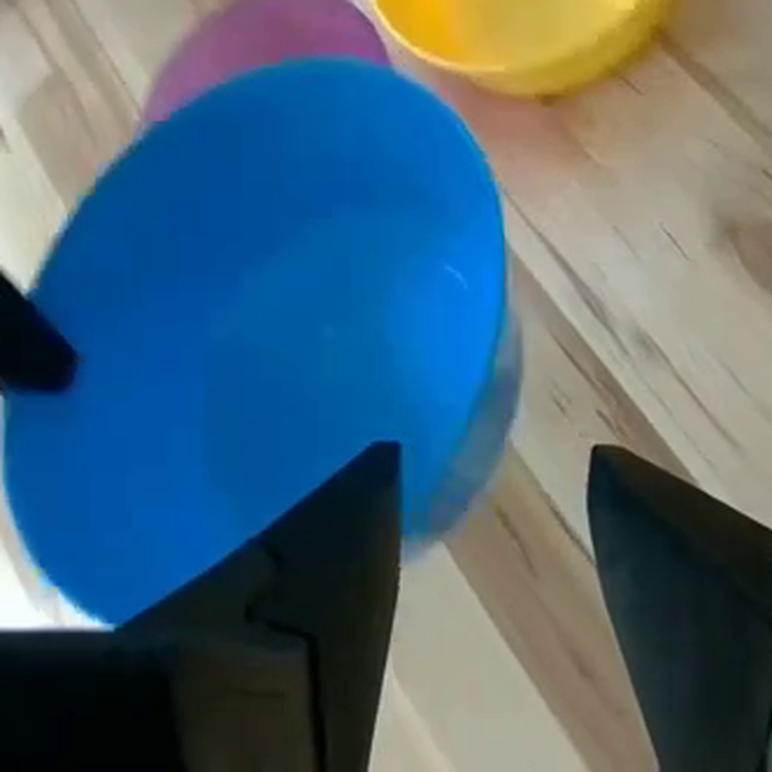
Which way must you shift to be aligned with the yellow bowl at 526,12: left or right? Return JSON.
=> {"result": "right"}
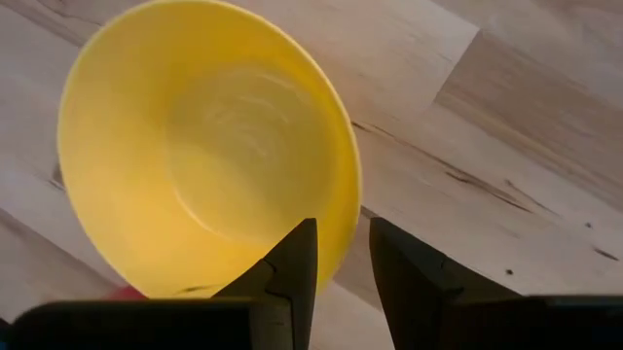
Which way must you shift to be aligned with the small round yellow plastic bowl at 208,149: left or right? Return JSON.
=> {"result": "left"}
